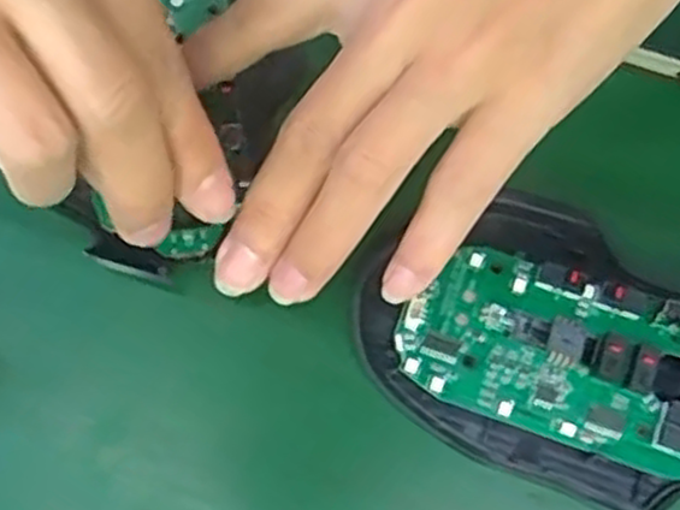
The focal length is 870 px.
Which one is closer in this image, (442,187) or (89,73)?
(89,73)

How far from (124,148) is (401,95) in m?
0.066

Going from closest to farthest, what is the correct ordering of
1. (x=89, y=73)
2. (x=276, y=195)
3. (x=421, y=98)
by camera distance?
(x=89, y=73) → (x=421, y=98) → (x=276, y=195)

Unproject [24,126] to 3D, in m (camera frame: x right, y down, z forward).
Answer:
(-0.063, -0.026, 0.173)

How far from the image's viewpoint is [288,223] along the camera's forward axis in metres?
0.228

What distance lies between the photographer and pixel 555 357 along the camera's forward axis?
24.0 cm

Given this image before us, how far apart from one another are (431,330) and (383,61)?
0.077 meters

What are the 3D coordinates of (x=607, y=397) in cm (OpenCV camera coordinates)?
(7.3, 3.9, 23.7)

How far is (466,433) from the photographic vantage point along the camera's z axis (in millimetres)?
239

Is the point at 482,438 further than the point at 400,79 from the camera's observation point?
Yes

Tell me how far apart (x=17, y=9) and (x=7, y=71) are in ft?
0.041

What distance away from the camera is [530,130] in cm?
21.0

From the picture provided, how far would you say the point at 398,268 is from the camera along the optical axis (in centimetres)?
22.4

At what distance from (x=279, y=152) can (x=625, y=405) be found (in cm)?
11.6

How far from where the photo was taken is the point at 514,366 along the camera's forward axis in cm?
23.9

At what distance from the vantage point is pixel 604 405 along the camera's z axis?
0.237 metres

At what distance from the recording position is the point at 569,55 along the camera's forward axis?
20.2 centimetres

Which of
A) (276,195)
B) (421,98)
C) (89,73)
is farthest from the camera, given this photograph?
(276,195)

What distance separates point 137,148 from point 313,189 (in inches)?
1.97

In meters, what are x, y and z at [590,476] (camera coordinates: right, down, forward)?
(0.068, 0.060, 0.237)

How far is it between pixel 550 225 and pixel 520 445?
65 mm

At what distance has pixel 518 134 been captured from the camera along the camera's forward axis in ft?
0.684

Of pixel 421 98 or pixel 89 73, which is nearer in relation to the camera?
pixel 89 73
